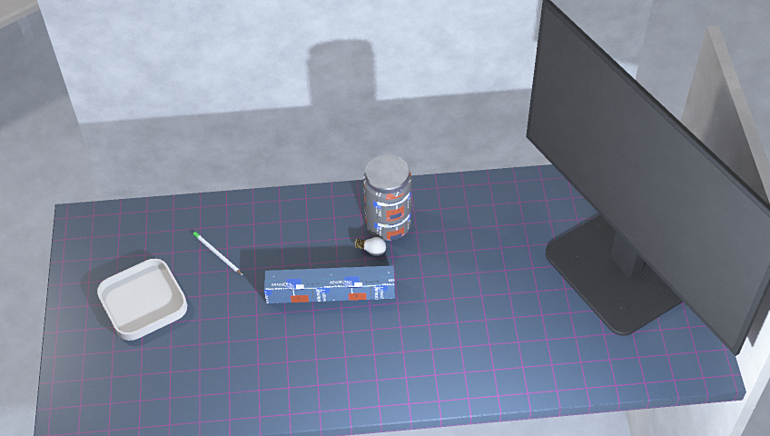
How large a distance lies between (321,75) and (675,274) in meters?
0.895

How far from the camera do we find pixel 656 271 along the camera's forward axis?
6.415 ft

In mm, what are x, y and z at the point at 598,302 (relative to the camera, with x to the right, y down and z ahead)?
(364, 144, 2036)

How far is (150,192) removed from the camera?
8.899ft

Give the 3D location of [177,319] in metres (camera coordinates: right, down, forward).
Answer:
(-0.354, 0.173, 2.040)

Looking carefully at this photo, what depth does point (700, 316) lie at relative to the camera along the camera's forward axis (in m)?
1.900

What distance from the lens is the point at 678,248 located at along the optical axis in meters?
1.861

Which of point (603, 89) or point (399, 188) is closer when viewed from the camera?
point (603, 89)

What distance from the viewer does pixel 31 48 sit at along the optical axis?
355.5cm

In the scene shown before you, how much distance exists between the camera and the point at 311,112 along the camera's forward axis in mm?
2545

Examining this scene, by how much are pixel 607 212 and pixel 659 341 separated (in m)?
0.233

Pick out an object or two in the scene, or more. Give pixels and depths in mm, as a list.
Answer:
- jar [388,197]: 2026 mm
- bulb [372,245]: 2090 mm

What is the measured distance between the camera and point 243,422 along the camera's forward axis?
1.923 meters

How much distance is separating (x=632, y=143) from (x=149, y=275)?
86.0cm

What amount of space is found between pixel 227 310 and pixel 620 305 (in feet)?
2.200

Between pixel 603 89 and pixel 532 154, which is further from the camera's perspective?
pixel 532 154

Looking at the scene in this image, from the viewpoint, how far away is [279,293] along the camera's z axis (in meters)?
2.034
